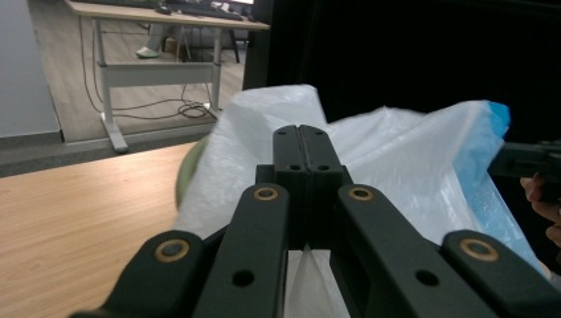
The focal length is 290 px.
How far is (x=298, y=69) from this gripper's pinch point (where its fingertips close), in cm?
172.3

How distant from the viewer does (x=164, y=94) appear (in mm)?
2422

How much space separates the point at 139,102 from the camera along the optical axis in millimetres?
2205

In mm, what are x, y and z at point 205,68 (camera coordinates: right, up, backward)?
(-527, 640, -2022)

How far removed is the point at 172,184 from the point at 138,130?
1.558 metres

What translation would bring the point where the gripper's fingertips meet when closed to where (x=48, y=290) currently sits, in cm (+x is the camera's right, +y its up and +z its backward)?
(-25.2, -14.5, -19.6)

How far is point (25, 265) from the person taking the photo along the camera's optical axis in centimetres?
32.3

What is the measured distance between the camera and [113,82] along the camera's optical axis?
66.54 inches

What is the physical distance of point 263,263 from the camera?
0.055 metres

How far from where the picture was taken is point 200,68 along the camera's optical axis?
6.557ft

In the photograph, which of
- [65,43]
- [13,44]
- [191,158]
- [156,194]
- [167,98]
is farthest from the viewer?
[65,43]

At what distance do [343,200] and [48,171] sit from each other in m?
0.552

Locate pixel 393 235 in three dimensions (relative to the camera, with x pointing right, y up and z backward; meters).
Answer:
(0.024, -0.016, -0.061)

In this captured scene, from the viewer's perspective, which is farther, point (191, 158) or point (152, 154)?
point (152, 154)

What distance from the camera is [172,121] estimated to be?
6.673 ft

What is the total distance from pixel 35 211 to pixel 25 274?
109mm

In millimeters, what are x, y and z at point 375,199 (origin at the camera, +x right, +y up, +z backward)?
(24, -10, -74)

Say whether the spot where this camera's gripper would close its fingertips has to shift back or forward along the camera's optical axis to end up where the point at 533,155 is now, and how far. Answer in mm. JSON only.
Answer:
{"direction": "forward", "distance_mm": 126}

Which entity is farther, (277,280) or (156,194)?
(156,194)

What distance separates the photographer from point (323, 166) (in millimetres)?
89

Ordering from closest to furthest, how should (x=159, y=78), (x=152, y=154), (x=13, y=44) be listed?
1. (x=152, y=154)
2. (x=13, y=44)
3. (x=159, y=78)

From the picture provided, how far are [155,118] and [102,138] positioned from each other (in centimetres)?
42.2

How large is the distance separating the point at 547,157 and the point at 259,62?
6.250ft

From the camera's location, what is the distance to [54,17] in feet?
13.132

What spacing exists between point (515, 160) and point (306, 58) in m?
1.506

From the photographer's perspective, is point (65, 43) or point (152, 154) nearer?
point (152, 154)

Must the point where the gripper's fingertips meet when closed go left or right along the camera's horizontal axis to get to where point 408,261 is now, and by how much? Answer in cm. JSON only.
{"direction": "right", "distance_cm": 1.9}
